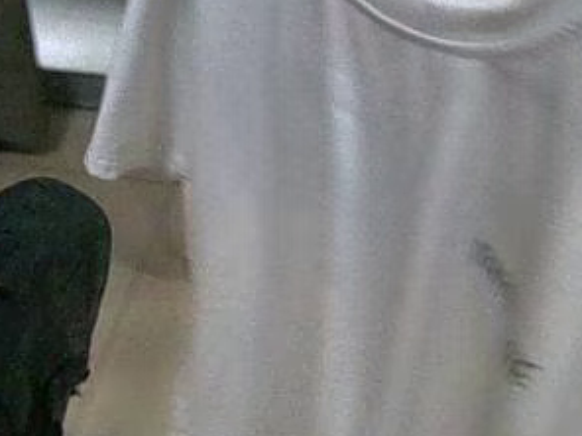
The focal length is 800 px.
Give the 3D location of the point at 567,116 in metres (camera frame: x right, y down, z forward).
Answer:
(0.095, -0.035, 0.271)

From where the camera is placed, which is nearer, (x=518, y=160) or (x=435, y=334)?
(x=518, y=160)

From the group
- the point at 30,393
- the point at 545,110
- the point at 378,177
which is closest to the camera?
the point at 30,393

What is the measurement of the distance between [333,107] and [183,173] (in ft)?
0.462

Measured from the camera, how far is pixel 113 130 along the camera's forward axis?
486 millimetres

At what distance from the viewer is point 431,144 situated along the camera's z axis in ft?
1.090

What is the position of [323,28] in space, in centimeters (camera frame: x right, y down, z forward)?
(1.4, -8.5, 35.3)

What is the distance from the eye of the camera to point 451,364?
378 mm

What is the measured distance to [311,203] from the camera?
0.426m

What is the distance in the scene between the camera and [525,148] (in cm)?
29.3

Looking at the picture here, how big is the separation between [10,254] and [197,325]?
468mm

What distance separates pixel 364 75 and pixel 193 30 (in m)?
0.125

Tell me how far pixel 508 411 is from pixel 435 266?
7.2 cm

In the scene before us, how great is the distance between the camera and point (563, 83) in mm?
267

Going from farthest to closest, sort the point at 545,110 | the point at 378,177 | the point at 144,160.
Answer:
the point at 144,160
the point at 378,177
the point at 545,110

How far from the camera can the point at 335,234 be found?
0.402 m

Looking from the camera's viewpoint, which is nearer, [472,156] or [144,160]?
[472,156]

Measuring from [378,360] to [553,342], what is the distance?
11.6cm

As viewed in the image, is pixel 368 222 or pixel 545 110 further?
pixel 368 222

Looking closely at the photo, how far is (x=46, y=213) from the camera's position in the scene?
0.090 metres

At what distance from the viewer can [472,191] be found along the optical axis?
323 millimetres

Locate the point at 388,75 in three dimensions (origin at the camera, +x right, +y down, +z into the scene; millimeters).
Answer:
(41, -61, 335)

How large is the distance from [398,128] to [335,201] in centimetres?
6.3
